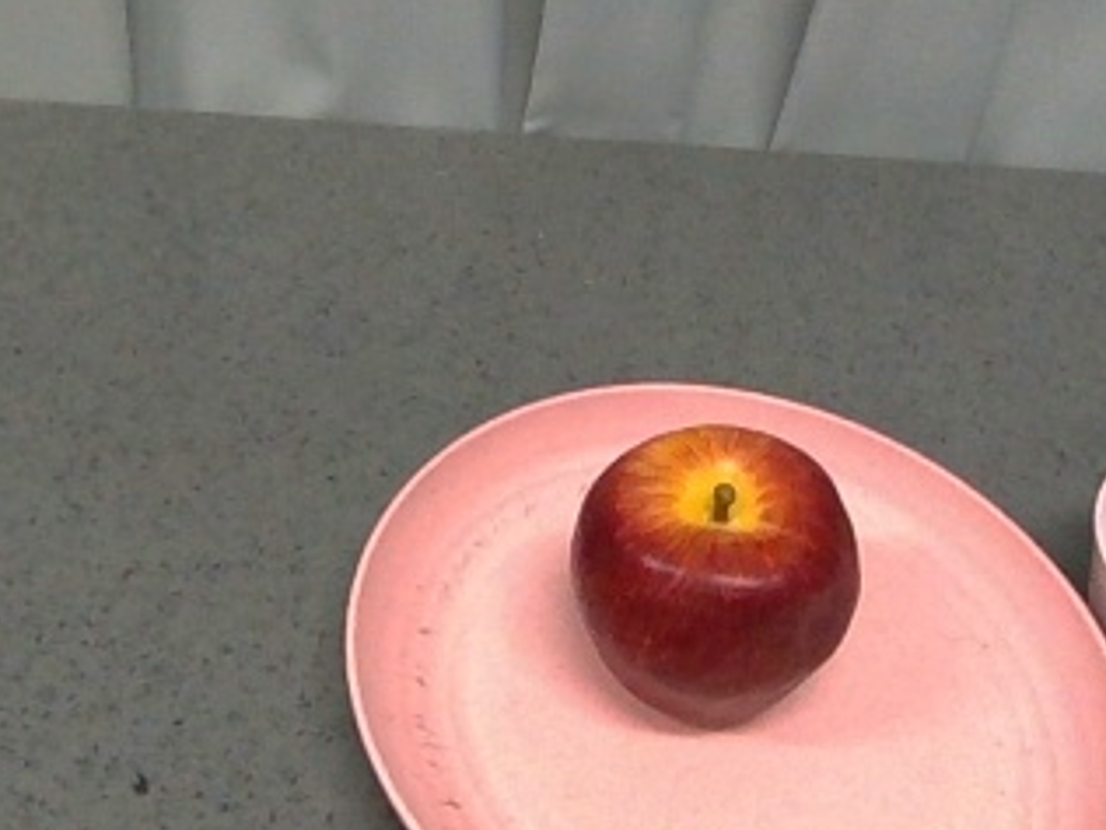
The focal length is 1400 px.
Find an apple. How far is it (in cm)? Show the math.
Location: (715, 558)
Opposite edges: (609, 669), (815, 464)
Size in pixels = √((815 - 609)² + (669 - 464)²) = 291 px
Real size ≈ 8.1 cm
Distance from the camera = focal length × real size / size in pixels = 1400 × 8.1 / 291 = 39.0 cm
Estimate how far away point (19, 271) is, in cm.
59.3
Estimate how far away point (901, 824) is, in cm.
38.5
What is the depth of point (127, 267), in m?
0.596
